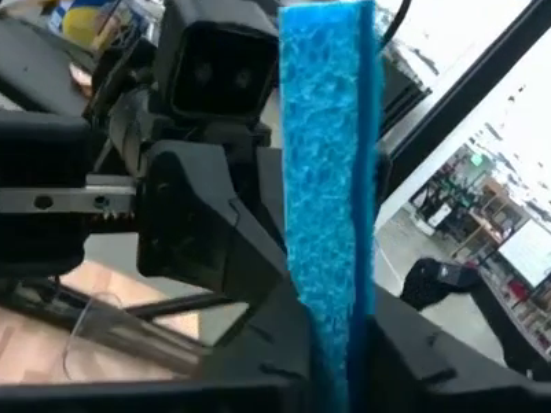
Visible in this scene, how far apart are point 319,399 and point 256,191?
5.01 inches

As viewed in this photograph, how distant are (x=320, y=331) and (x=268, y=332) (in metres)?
0.02

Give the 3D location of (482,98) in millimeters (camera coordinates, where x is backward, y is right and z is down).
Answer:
(-578, 275, -144)

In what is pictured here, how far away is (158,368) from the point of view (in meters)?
0.76

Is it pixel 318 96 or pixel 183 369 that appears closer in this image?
pixel 318 96

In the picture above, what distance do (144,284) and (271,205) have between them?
29.22 inches

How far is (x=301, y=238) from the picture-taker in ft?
0.27

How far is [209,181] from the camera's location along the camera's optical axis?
18.1cm

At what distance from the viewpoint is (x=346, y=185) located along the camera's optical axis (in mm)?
78

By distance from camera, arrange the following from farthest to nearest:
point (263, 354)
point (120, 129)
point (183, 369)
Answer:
1. point (183, 369)
2. point (120, 129)
3. point (263, 354)

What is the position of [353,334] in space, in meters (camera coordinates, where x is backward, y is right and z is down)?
(-0.083, 0.015, 0.024)

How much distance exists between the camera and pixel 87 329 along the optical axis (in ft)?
2.34

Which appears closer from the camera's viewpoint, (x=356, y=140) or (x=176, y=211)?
(x=356, y=140)

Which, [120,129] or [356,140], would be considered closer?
[356,140]

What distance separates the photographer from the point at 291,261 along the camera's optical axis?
0.283 feet

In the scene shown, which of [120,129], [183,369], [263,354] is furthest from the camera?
[183,369]

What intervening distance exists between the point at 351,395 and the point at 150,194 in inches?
4.86

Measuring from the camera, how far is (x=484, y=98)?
1.902 ft

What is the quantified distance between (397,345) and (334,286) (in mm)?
18

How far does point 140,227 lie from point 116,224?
0.01m

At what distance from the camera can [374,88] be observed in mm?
74

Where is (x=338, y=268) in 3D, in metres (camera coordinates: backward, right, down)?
(-0.081, 0.012, 0.011)

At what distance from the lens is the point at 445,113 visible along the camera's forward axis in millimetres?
584
